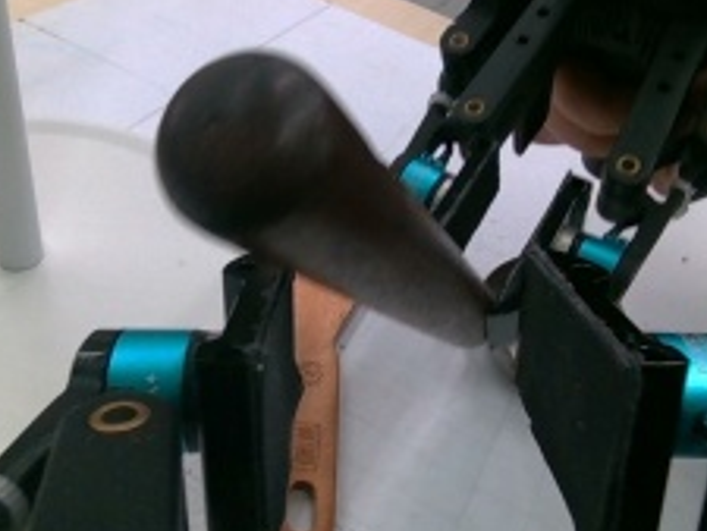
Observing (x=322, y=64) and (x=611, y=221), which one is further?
(x=322, y=64)

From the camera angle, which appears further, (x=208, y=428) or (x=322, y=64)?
(x=322, y=64)

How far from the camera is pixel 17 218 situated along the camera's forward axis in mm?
270

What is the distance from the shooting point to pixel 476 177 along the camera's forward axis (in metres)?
0.177

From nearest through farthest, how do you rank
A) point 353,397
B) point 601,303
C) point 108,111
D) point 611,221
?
point 601,303
point 611,221
point 353,397
point 108,111

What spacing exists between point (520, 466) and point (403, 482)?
51 mm

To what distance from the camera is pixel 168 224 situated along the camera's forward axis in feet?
1.057

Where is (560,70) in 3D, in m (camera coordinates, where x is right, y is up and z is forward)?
(0.063, 0.059, 0.209)

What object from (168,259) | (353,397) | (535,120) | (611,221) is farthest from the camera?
(168,259)

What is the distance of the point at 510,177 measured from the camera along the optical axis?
427mm

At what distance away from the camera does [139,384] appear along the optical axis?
0.253ft

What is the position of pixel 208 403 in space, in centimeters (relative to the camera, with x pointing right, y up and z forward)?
(-1.6, -1.5, 7.5)

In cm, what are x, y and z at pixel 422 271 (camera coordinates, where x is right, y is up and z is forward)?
(0.9, -0.1, 9.1)

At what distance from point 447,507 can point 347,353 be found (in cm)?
7.9

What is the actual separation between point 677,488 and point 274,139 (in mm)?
295

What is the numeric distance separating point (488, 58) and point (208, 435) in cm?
13.4

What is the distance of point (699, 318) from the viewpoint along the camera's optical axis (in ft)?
1.212

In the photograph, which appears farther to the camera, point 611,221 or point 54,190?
point 54,190

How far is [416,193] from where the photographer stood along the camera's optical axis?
0.580 feet

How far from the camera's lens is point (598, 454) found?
3.11 inches

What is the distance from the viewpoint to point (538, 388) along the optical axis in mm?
98

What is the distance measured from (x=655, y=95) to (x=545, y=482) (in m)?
0.171
